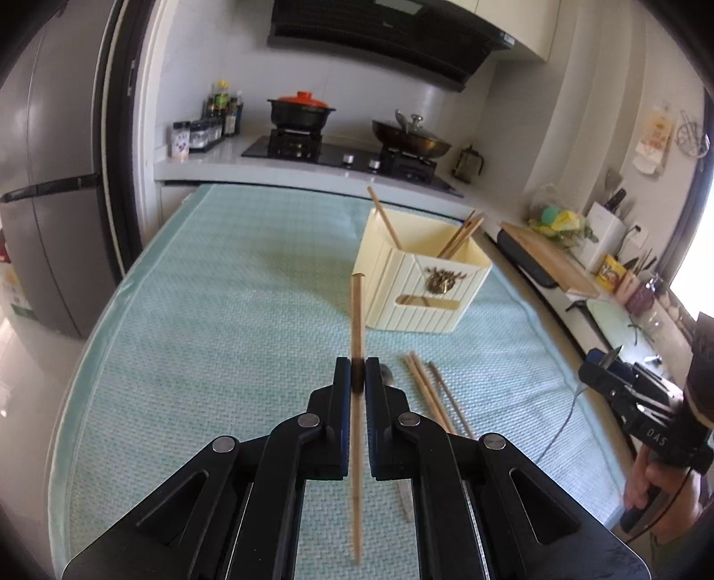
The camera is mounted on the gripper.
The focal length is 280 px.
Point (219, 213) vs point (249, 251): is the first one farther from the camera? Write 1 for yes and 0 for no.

1

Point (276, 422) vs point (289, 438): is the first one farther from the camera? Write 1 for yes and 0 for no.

1

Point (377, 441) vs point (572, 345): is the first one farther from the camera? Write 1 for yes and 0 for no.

0

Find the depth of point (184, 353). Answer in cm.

26.6 cm.

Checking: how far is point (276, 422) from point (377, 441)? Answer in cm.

21.0 cm.

